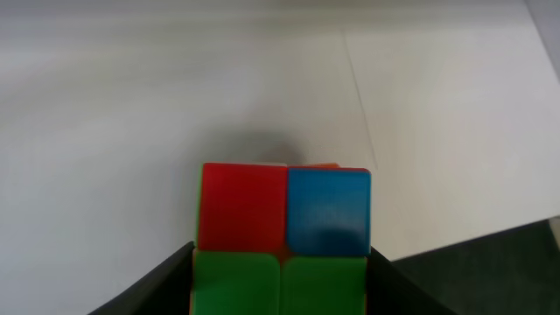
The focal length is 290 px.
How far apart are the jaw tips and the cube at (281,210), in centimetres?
1.8cm
